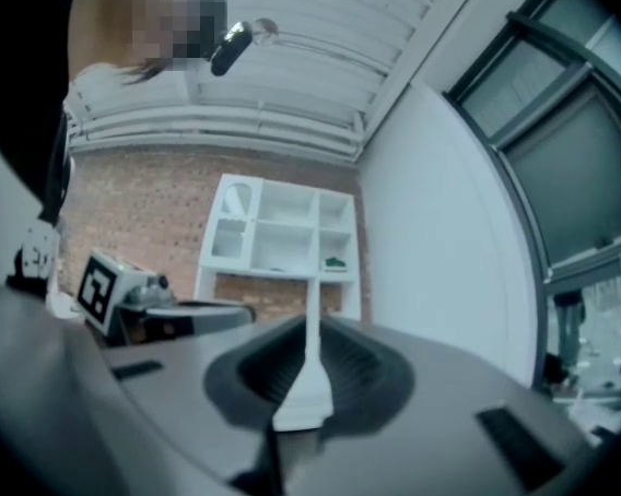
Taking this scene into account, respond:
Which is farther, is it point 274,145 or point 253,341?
point 274,145

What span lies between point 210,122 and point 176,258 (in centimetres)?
122.3

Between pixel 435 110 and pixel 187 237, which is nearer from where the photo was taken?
pixel 435 110

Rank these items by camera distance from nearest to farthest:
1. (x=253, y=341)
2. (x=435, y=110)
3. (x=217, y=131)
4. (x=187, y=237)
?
(x=253, y=341), (x=435, y=110), (x=187, y=237), (x=217, y=131)

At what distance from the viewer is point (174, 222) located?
1120mm

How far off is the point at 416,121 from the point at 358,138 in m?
0.54

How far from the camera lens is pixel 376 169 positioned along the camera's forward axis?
1422 mm

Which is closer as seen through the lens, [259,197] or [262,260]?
[259,197]

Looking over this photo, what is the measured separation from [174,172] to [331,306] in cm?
187.5

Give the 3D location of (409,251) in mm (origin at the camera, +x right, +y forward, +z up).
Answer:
(666, 1020, -33)

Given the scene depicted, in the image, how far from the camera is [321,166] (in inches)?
65.21

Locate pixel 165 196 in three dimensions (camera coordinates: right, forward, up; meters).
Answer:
(-1.289, 1.142, 0.441)

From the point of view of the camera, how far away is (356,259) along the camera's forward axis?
1120mm

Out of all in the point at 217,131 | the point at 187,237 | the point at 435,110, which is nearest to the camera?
the point at 435,110

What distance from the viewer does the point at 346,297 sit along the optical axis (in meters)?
1.19

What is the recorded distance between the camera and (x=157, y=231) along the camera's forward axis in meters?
1.06

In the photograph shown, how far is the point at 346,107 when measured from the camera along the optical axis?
134.2 centimetres

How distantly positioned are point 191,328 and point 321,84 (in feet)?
6.19

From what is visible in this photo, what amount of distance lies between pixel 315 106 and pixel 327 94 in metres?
0.18

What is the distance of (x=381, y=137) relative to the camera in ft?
4.38

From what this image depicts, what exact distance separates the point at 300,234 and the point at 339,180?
0.86m

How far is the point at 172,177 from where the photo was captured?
119.3 cm

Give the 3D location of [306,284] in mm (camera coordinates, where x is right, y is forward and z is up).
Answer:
(-30, 1286, -289)
